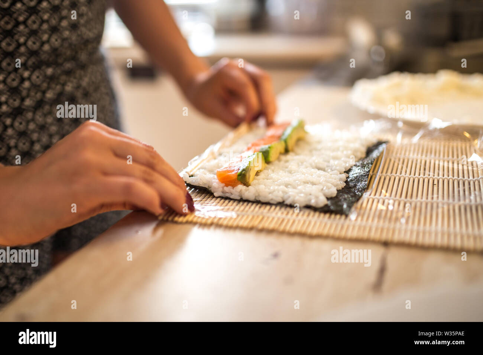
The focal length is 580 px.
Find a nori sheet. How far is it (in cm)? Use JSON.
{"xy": [350, 186], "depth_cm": 51.3}
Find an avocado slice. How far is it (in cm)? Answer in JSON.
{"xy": [251, 168], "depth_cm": 51.6}
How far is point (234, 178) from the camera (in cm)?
51.1
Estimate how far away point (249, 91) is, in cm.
72.0
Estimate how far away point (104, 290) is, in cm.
41.0
